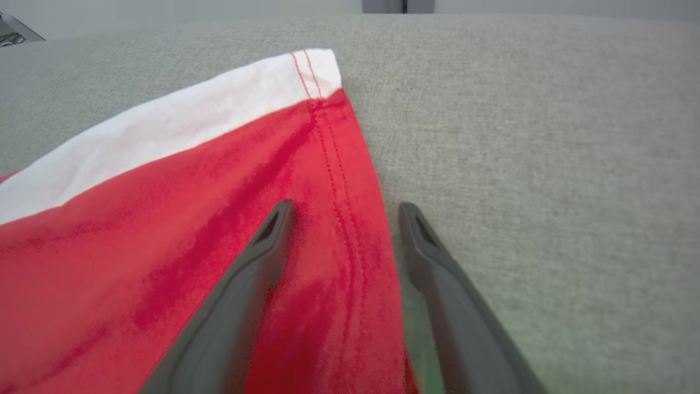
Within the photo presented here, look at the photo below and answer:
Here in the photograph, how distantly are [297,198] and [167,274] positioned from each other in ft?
0.180

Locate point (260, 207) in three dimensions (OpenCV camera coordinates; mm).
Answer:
(-35, 6, 107)

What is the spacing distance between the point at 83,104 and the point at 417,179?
209mm

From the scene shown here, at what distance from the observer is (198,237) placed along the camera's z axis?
0.101m

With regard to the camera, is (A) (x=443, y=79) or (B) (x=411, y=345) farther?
(A) (x=443, y=79)

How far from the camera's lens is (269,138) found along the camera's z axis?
11.5cm

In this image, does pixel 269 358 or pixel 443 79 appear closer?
pixel 269 358

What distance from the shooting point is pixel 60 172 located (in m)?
0.117

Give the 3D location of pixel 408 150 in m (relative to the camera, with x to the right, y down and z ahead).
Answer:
(0.025, -0.018, 0.111)

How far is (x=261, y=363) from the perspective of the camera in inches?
3.29

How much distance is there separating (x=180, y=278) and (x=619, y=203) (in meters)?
0.159

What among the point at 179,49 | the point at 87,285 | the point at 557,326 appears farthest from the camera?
the point at 179,49

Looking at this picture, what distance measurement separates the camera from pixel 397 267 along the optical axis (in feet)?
0.310

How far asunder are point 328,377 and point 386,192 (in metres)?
0.065

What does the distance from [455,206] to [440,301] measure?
40 millimetres

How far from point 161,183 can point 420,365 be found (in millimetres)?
122

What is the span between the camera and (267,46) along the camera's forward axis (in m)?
0.158

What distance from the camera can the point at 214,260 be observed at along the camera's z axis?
3.94 inches

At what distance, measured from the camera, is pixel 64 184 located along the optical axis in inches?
4.61

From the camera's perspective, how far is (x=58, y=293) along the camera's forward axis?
0.337 feet

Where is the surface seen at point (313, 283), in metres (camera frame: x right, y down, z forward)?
(-0.012, 0.031, 0.092)

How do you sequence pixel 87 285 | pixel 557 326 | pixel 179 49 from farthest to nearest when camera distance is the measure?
1. pixel 179 49
2. pixel 87 285
3. pixel 557 326

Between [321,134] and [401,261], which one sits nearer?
[401,261]
